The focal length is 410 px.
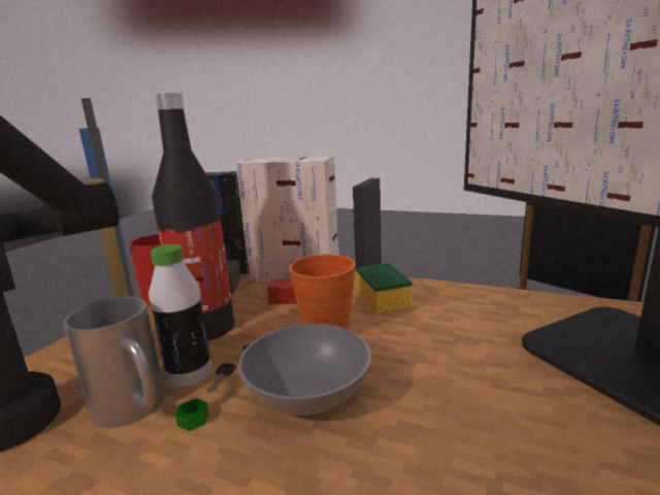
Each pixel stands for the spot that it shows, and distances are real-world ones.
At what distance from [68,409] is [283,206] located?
38.2 centimetres

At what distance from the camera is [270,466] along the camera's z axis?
1.098 feet

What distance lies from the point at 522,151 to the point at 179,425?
495mm

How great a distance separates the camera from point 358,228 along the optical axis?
2458 mm

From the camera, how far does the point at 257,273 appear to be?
2.321ft

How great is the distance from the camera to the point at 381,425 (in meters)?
0.37

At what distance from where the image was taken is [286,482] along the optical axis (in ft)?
1.05

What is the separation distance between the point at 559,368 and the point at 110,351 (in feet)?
1.45

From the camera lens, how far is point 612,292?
148.1 centimetres

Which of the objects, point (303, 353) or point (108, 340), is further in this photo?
point (303, 353)

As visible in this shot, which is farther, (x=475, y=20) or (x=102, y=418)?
(x=475, y=20)

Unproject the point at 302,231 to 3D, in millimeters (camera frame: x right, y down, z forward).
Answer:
(-44, -26, 660)

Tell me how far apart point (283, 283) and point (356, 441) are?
31.0cm

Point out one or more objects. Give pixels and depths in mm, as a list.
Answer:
- block (281,292): 616 mm
- bottle (192,216): 482 mm
- sponge (384,288): 563 mm
- box (287,212): 657 mm

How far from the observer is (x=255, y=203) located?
26.25 inches

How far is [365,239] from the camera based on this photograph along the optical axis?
2.49 meters

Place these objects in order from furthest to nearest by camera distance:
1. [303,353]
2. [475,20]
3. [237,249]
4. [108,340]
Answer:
[237,249] → [475,20] → [303,353] → [108,340]

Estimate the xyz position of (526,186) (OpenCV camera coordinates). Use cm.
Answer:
(24.9, -7.8, 52.2)
